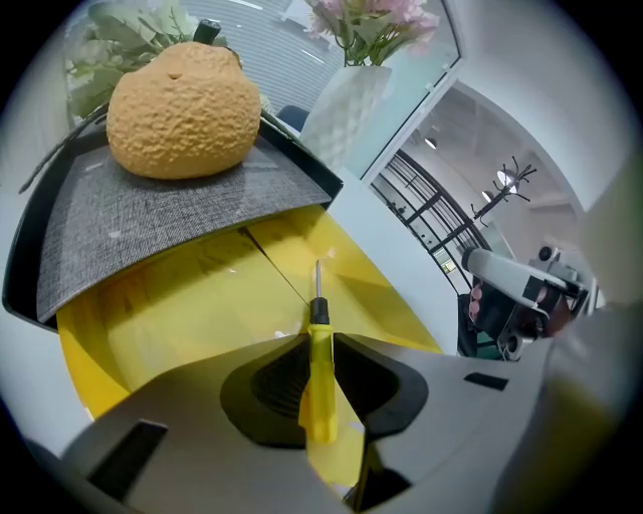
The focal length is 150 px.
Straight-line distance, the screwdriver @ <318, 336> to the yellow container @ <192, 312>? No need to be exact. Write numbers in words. Nine centimetres
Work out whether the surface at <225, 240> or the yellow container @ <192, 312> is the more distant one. The surface at <225, 240>
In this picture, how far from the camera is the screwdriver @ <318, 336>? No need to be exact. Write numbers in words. Eleven centimetres
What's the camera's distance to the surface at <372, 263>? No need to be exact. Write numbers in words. Thirteen centimetres
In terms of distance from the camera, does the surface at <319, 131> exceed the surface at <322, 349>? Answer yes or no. Yes
